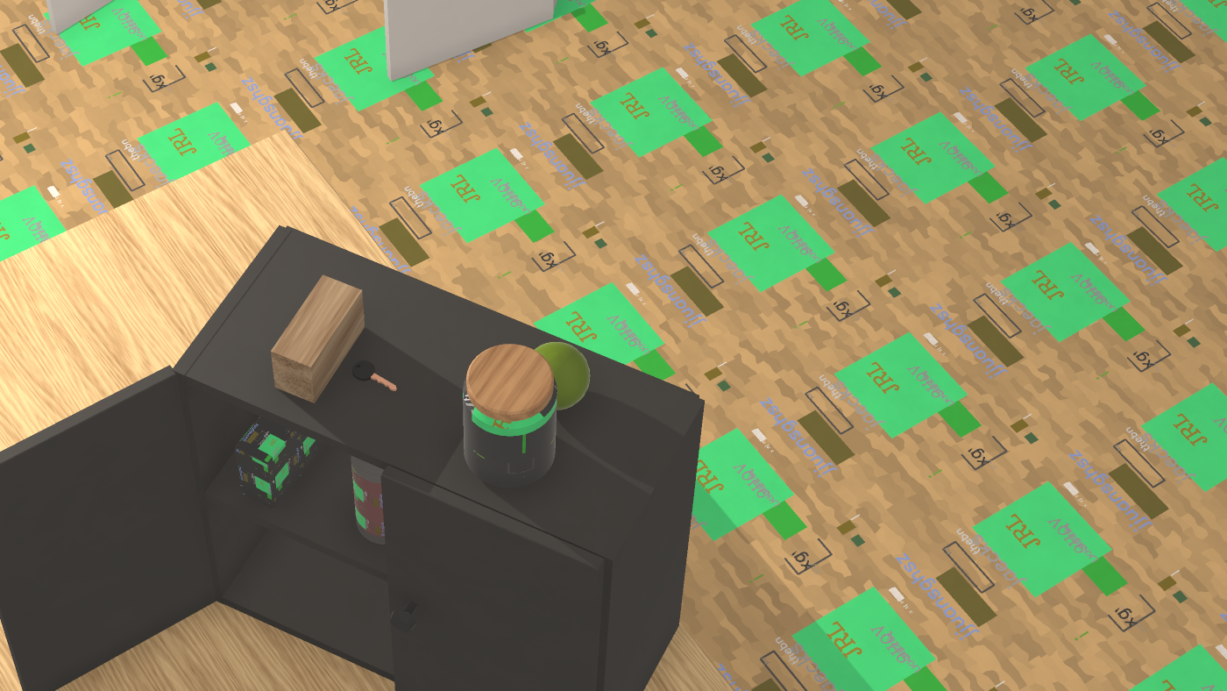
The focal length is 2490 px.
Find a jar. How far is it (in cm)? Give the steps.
Position in the image: (509, 416)
Opposite edges: (510, 344), (510, 487)
Apparent span = 487 - 344 = 143 px
Real span: about 14.3 cm
Depth = focal length * real span / apparent span = 2490 * 14.3 / 143 = 249.0 cm
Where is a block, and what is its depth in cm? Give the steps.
Position in the image: (318, 338)
Opposite edges: (283, 390), (352, 286)
Apparent span = sqrt((352 - 283)^2 + (390 - 286)^2) = 125 px
Real span: about 12.2 cm
Depth = focal length * real span / apparent span = 2490 * 12.2 / 125 = 243.0 cm
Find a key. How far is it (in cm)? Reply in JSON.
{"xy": [369, 373], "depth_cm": 246.6}
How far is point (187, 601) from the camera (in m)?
2.77
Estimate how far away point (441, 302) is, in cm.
252.7
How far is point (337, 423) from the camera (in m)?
2.43
